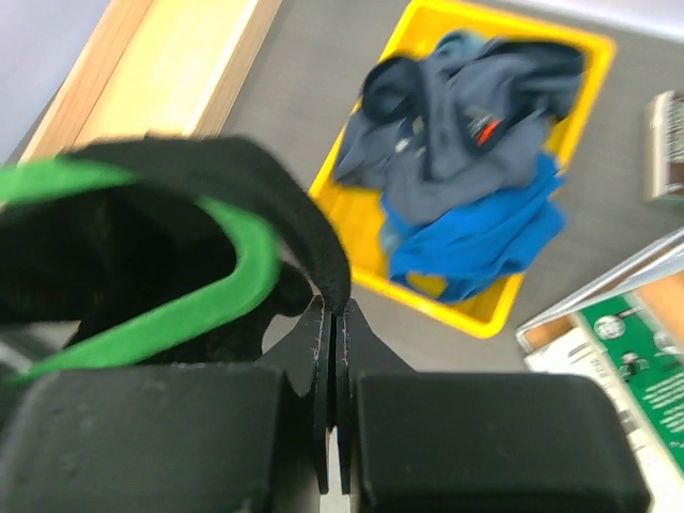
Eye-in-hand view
- Compare the depth of the surface at x=308, y=313 and the surface at x=9, y=355; which is closer to the camera?
- the surface at x=308, y=313
- Out of the surface at x=546, y=342 and the surface at x=11, y=152, which one is the farther away?
- the surface at x=11, y=152
- How far away does the surface at x=449, y=174 sit from the point where this was shot?
- 41.0 cm
- Find the depth of the surface at x=309, y=166.
- 55.8 cm
- Tell me the distance between the surface at x=546, y=342 and the surface at x=454, y=262.
- 13.1 cm
- Estimate the camera's range to the surface at x=454, y=262.
- 42.5 cm
